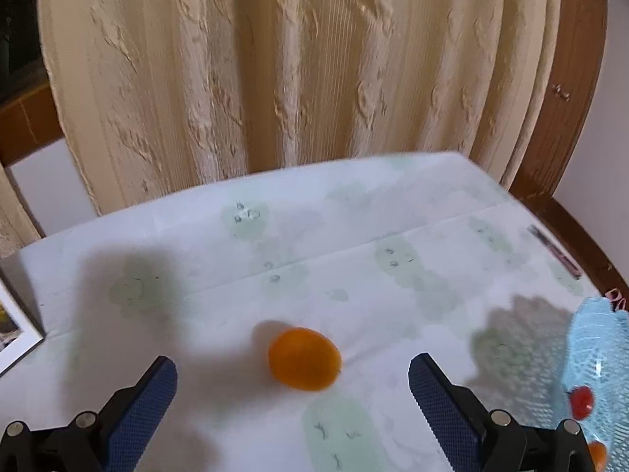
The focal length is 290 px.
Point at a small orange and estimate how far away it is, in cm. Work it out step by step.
Position in the image: (304, 360)
Edges: (269, 345), (339, 373)
Size in pixels = √((339 - 269)² + (373 - 345)²) = 75 px
Real size ≈ 4.4 cm
Depth = focal length · real size / size in pixels = 290 · 4.4 / 75 = 17.0 cm
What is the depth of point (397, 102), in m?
0.57
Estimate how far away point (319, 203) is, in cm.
29.0
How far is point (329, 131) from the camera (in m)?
0.53
